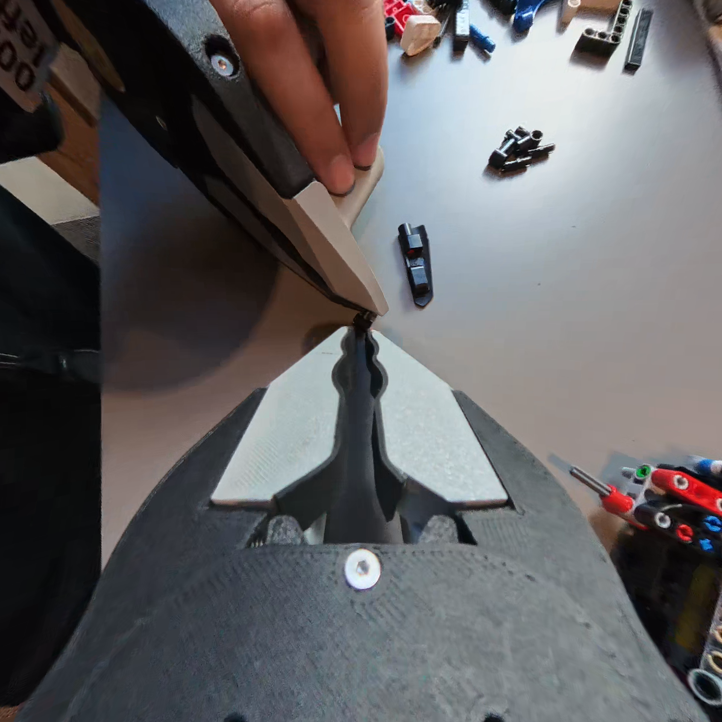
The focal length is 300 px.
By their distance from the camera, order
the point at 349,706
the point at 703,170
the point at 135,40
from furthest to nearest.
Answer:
the point at 703,170 > the point at 135,40 > the point at 349,706

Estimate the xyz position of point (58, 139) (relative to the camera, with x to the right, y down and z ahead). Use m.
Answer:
(-0.268, -0.196, 0.268)

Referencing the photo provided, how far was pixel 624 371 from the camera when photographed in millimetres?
150

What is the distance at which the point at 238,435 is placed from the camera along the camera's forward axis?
7.9 cm

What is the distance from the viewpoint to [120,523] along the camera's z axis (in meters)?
0.140

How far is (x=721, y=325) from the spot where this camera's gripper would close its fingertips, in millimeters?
183

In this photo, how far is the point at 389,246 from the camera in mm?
168

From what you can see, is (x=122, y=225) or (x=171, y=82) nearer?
(x=171, y=82)

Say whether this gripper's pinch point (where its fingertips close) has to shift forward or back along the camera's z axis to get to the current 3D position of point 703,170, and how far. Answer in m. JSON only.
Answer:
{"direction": "forward", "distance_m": 0.020}

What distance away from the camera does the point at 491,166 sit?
0.580ft

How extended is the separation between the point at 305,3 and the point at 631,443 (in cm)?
21.3

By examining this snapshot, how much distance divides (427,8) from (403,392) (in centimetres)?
25.8

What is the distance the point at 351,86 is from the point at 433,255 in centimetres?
8.5

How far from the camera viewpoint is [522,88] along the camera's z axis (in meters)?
0.189

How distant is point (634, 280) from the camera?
0.160m

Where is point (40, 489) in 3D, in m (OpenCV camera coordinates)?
(-0.176, 0.071, 0.167)

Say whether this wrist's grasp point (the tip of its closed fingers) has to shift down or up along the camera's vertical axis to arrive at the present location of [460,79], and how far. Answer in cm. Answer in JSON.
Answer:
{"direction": "up", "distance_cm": 16.5}

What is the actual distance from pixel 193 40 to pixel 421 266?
11.5cm

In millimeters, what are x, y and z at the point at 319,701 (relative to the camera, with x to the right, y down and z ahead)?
(-5, 42, 37)

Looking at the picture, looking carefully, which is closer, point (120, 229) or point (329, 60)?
point (329, 60)

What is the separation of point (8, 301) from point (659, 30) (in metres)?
0.434

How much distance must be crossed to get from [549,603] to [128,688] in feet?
0.193

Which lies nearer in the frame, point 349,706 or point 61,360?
point 349,706

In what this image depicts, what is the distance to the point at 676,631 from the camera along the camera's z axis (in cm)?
11.2

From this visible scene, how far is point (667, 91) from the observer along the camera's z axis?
0.185 metres

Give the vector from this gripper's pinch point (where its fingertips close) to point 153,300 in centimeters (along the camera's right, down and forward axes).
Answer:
(-11.2, -1.9, 1.2)

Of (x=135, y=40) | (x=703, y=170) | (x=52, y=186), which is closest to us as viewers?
(x=135, y=40)
